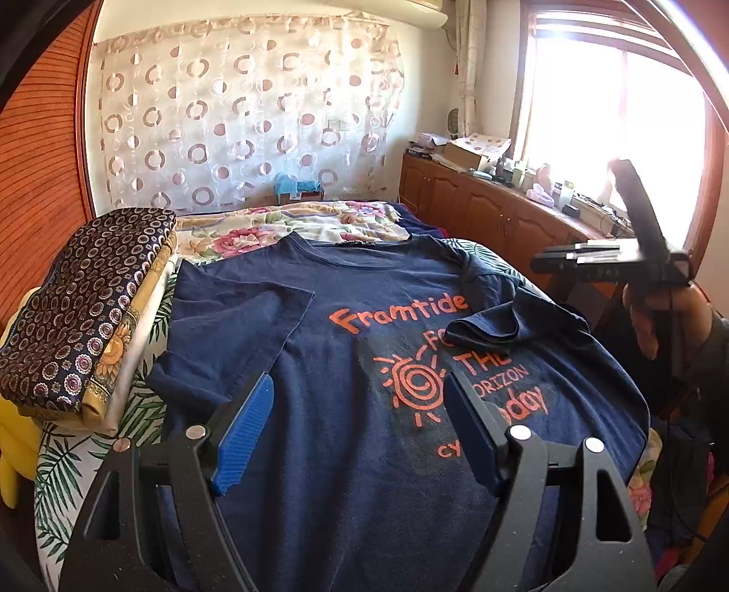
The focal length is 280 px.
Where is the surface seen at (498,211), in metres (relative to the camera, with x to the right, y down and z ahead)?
(0.798, -0.540, 1.376)

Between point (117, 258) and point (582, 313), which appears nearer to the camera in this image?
point (117, 258)

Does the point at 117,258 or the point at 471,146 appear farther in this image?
the point at 471,146

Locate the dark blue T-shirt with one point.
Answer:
(346, 364)

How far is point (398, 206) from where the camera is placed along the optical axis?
1.483 meters

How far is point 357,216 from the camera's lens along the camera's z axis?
1.259 metres

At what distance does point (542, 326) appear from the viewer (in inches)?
11.26

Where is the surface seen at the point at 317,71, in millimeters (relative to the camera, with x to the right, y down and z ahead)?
(-260, -1588, 1386)

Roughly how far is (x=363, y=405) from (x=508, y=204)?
1510 mm

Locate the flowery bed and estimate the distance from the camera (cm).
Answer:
[292, 223], 114.0 cm

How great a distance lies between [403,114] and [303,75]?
0.841 m

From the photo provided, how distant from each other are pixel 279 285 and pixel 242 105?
178.6 centimetres

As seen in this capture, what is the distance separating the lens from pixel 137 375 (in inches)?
7.75

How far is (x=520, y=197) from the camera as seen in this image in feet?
4.028

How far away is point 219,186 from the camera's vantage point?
164.3 centimetres

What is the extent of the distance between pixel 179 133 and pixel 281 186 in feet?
2.763

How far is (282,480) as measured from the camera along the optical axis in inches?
5.96

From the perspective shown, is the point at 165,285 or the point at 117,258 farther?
the point at 165,285

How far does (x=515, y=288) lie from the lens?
34.2 cm
